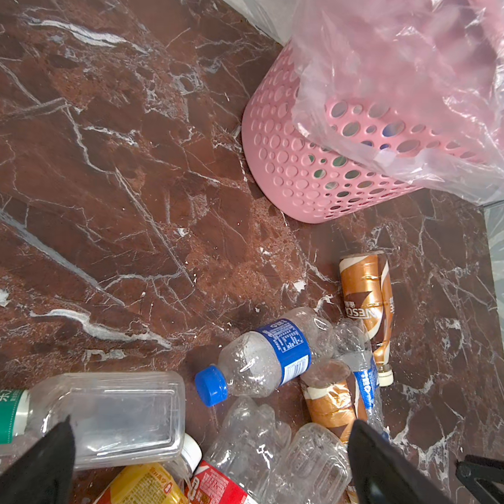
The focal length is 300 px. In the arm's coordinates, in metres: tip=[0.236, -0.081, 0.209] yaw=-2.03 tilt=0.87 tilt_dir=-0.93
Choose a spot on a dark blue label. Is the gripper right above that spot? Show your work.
Dark blue label: at (282, 333)
Where the gripper would land: (112, 400)
Gap right in the picture ≈ 0.162 m
Gap up in the picture ≈ 0.049 m
Picture right, in the arm's axes = (cos(yaw), sin(yaw)) = (cos(-2.03), sin(-2.03)) = (-0.443, -0.896)
Picture up, in the arm's axes = (-sin(yaw), cos(yaw)) = (0.896, -0.443)
Move = gap right × picture right + gap up × picture up = 0.162 × (-0.443, -0.896) + 0.049 × (0.896, -0.443) = (-0.028, -0.167) m
Goal = tip + move = (0.236, -0.081) + (-0.028, -0.167) = (0.208, -0.248) m
Length of the move = √((-0.028)² + (-0.167)²) = 0.169 m
Lined up (within 0.02 m)? 0.169 ≥ 0.02, so no
